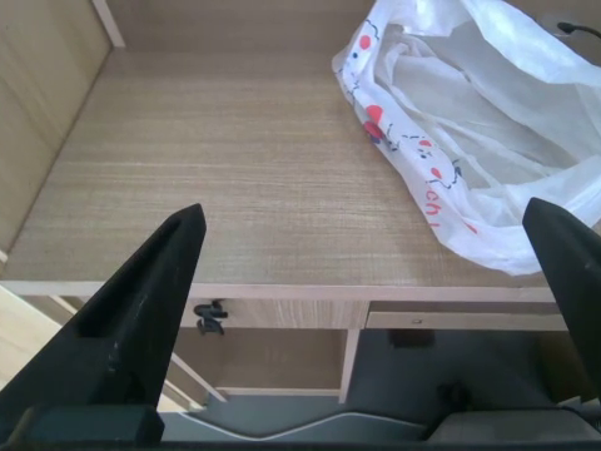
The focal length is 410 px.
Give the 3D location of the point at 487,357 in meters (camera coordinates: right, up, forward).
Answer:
(0.471, -0.332, 0.988)

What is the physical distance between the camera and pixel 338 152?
416 mm

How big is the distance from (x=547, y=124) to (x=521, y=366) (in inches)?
31.55

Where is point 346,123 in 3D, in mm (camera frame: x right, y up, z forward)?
(50, 110, 438)

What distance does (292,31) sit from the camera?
527 mm

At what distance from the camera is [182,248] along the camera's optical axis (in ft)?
0.361

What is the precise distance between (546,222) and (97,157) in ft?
1.364

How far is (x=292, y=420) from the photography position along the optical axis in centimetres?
92.3

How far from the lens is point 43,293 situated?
366 mm

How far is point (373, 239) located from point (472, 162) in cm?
13.4

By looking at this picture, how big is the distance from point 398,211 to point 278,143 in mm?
142

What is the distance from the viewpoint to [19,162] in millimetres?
378

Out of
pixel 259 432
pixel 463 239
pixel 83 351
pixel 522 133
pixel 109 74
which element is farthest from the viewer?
pixel 259 432

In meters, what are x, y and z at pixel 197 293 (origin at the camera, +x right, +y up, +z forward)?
(-0.089, -0.059, 0.357)

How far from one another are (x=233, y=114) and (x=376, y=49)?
0.166 m

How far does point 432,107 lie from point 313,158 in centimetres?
14.8

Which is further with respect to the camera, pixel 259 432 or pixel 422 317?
pixel 259 432

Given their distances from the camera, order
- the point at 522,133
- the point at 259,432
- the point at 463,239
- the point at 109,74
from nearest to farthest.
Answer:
the point at 463,239 < the point at 522,133 < the point at 109,74 < the point at 259,432

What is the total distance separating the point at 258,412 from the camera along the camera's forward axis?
930mm

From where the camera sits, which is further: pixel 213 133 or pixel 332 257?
pixel 213 133

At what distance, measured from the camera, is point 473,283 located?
33.7 centimetres

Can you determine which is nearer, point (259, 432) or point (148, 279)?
point (148, 279)

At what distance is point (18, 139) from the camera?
1.235 ft
